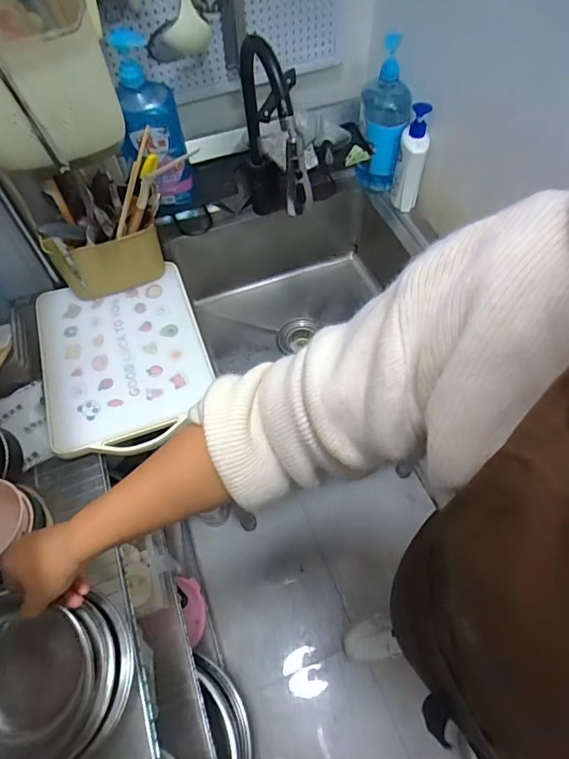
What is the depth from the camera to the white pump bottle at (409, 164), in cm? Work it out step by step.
Opposite edges: (422, 102), (402, 212)
Physical size across the line of sight ≈ 21.9 cm
Apparent size = sqrt((422 - 402)^2 + (212 - 102)^2) = 112 px
Focal length ≈ 460 px
Distance = focal length * physical size / apparent size = 460 * 21.9 / 112 = 89.9 cm
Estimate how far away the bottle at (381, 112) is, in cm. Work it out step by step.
Opposite edges: (391, 33), (380, 192)
Physical size across the line of sight ≈ 31.9 cm
Apparent size = sqrt((391 - 380)^2 + (192 - 33)^2) = 159 px
Distance = focal length * physical size / apparent size = 460 * 31.9 / 159 = 92.3 cm
